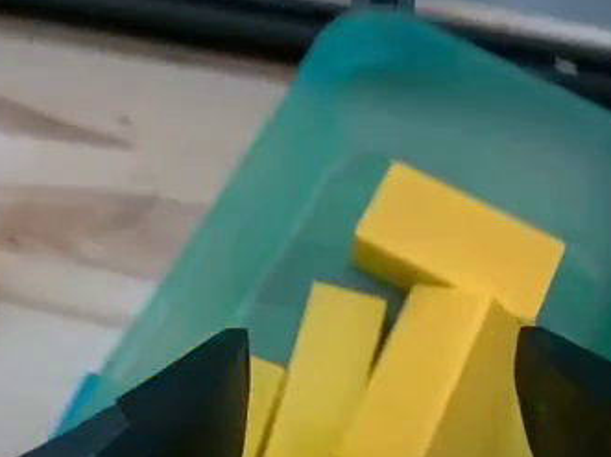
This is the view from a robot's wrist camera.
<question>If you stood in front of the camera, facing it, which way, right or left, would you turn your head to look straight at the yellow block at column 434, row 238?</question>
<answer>left</answer>
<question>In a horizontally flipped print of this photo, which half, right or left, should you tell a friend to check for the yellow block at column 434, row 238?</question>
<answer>left</answer>
